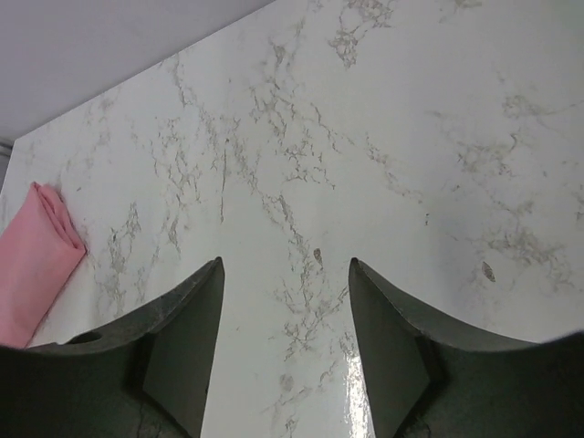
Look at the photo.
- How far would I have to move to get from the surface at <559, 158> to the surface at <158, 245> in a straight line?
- 385mm
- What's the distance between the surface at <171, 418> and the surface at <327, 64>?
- 348mm
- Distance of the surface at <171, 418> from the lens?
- 84mm
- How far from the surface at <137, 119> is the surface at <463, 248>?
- 464mm
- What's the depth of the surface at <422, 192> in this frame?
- 274mm
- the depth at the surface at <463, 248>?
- 249mm
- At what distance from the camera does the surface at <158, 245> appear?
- 415mm
